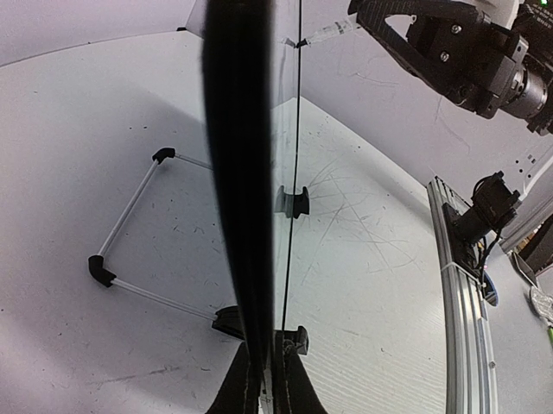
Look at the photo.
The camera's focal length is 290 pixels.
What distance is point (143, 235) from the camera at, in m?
0.228 m

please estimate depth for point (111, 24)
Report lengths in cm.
44.7 cm

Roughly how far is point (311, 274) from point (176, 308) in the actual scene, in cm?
13.9 cm

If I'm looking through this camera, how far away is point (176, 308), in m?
0.199 m

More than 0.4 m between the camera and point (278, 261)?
no

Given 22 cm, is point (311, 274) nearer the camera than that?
no

